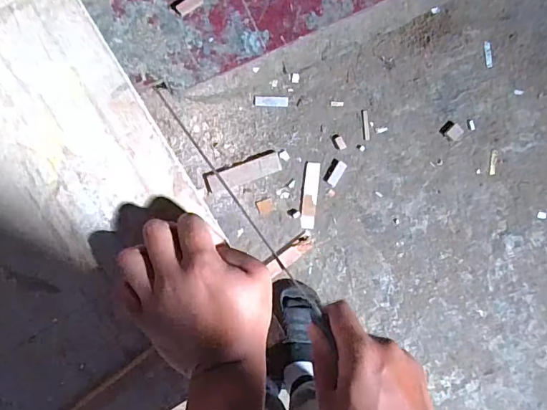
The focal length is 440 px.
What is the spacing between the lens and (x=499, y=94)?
3.681 ft

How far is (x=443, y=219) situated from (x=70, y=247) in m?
0.968

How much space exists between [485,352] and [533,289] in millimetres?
207

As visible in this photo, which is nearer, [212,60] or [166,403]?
[166,403]

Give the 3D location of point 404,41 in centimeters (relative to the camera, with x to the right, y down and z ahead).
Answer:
(32.0, -40.0, 108.0)

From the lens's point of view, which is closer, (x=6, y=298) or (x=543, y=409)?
(x=6, y=298)

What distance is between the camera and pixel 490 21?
110.3 centimetres

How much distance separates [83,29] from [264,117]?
2.392 feet

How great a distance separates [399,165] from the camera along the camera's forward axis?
110.0cm

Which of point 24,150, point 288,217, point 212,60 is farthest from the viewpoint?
point 288,217

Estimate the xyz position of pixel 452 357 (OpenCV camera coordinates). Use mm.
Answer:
(466, 396, 1147)

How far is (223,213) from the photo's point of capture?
3.512 feet

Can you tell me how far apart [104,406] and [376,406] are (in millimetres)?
225

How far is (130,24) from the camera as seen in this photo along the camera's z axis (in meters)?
0.908

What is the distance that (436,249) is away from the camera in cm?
112.2

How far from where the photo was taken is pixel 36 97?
0.346 metres

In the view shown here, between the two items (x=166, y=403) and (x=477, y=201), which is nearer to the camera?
(x=166, y=403)

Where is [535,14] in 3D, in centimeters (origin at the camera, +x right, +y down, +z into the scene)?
(66.5, -48.2, 111.8)

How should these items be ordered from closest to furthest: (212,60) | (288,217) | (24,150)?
(24,150)
(212,60)
(288,217)

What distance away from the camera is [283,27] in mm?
931

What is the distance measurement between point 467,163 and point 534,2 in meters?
0.440

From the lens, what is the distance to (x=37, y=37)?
1.123 ft

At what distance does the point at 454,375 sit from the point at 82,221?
3.603 ft
